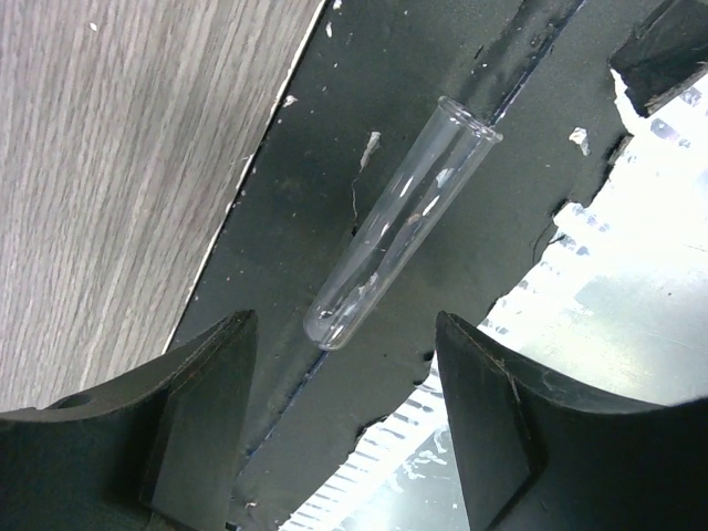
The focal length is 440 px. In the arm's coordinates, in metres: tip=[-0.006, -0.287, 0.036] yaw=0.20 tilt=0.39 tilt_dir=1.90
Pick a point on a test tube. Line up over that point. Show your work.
Test tube: at (454, 143)
Where the gripper would land: (349, 285)
Offset right in the image ≈ 0.035 m
Offset up in the image ≈ 0.056 m
Image right, in the arm's axes = (cos(yaw), sin(yaw)) = (cos(0.20), sin(0.20)) = (0.980, 0.199)
Image up, in the arm's axes = (-sin(yaw), cos(yaw)) = (-0.199, 0.980)
Move = offset right * image right + offset up * image up = 0.035 * (0.980, 0.199) + 0.056 * (-0.199, 0.980) = (0.023, 0.062) m
Goal = tip + move = (-0.006, -0.287) + (0.023, 0.062) = (0.017, -0.225) m
Length of the move = sqrt(0.023^2 + 0.062^2) = 0.066 m
Lined up to begin with (within 0.02 m)? 0.066 >= 0.02, so no
